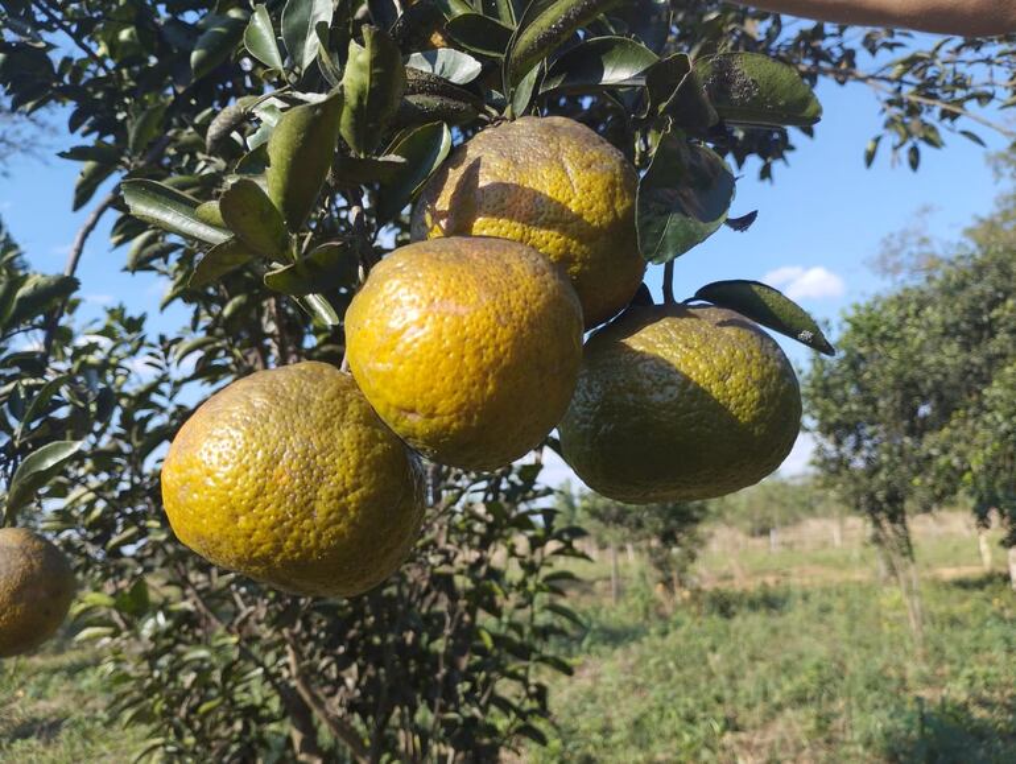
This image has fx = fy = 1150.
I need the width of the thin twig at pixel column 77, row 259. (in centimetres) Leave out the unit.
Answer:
0.6
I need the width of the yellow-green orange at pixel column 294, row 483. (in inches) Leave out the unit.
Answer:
3.0
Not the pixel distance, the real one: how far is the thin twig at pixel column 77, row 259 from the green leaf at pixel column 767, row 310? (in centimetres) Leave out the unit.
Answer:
35.1
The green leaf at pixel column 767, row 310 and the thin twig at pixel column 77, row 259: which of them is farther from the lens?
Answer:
thin twig
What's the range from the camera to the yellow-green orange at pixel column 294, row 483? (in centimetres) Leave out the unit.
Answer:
32.7
